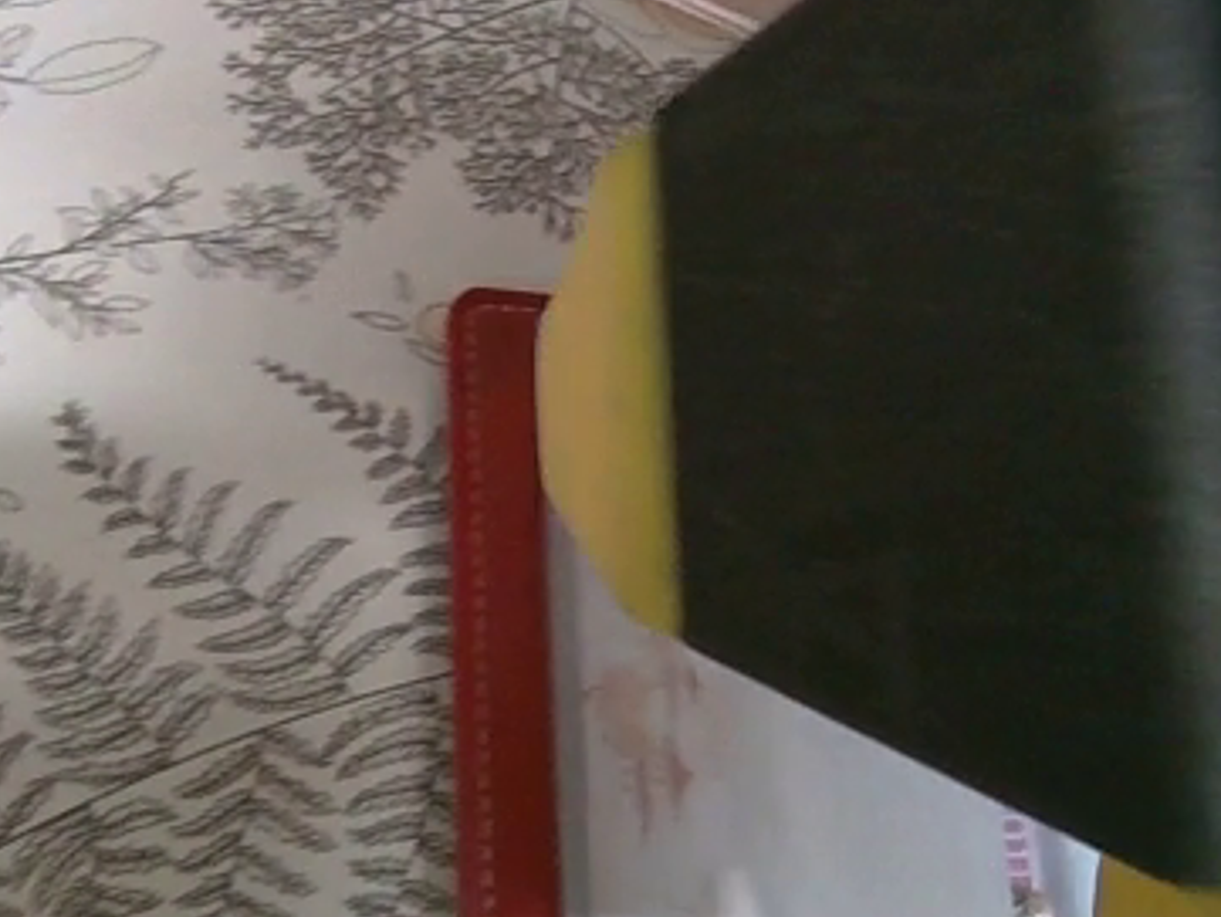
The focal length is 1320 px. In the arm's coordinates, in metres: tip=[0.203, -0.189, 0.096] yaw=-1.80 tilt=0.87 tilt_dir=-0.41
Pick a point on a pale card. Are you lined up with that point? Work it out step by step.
Pale card: pixel (698, 908)
Where the gripper would land if lowered vertically: (323, 879)
Offset right in the image ≈ 0.047 m
Offset up in the image ≈ -0.003 m
Image right, in the arm's axes = (cos(yaw), sin(yaw)) = (cos(-1.80), sin(-1.80)) = (-0.227, -0.974)
Image up, in the arm's axes = (-sin(yaw), cos(yaw)) = (0.974, -0.227)
Move = offset right × image right + offset up × image up = 0.047 × (-0.227, -0.974) + (-0.003) × (0.974, -0.227) = (-0.014, -0.045) m
Goal = tip + move = (0.203, -0.189) + (-0.014, -0.045) = (0.189, -0.234) m
Length of the move = √((-0.014)² + (-0.045)²) = 0.047 m
Lined up (within 0.02 m)? 0.047 ≥ 0.02, so no
